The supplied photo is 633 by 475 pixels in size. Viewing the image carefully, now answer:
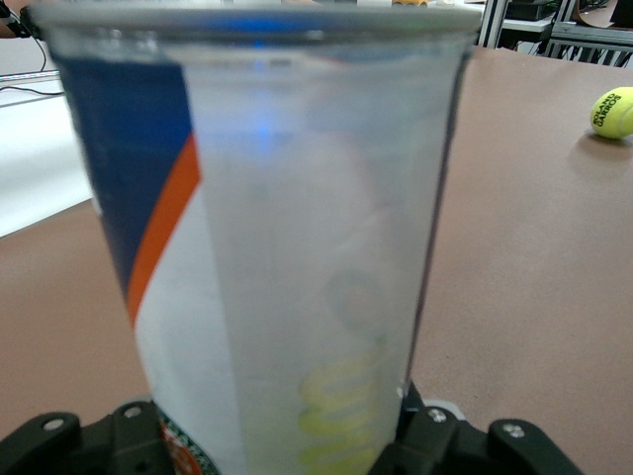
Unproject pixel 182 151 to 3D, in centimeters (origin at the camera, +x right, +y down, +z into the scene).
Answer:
(-2.2, -1.4, 6.1)

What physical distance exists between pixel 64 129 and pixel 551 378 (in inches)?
27.65

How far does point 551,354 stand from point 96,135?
0.288 meters

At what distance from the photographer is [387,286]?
80mm

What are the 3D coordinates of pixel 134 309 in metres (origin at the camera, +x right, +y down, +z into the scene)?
(-0.041, 0.015, 0.084)

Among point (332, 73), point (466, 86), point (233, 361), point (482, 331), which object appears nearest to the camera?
point (332, 73)

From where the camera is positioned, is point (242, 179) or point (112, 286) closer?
point (242, 179)

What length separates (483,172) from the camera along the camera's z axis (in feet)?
1.516

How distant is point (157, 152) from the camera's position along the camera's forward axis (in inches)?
2.45

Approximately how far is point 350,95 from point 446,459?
8.7 cm

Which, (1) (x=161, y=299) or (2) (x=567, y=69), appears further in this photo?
(2) (x=567, y=69)

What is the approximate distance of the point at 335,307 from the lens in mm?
77

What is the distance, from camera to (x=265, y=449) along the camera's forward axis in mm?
89

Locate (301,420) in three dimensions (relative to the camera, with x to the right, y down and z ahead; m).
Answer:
(-0.004, 0.040, 0.087)

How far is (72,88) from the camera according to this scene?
0.206ft

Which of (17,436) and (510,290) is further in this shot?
(510,290)

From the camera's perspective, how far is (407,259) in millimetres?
81

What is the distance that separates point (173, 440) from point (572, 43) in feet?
5.800

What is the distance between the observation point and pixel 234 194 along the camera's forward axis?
2.52 inches

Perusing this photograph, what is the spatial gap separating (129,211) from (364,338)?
53mm

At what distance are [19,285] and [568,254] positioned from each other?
0.469m

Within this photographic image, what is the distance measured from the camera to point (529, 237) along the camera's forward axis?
1.181 feet

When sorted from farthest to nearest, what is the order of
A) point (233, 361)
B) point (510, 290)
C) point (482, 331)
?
1. point (510, 290)
2. point (482, 331)
3. point (233, 361)
